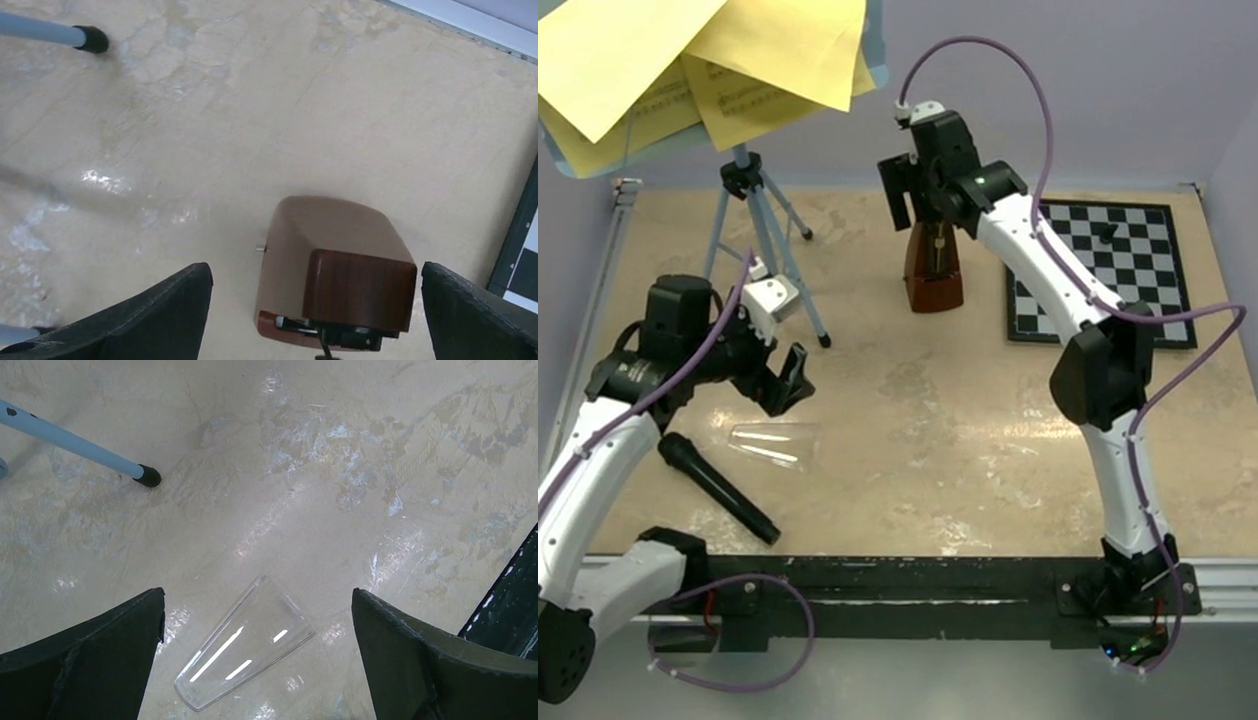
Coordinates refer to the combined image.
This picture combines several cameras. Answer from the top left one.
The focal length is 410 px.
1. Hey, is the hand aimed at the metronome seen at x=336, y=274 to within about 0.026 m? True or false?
true
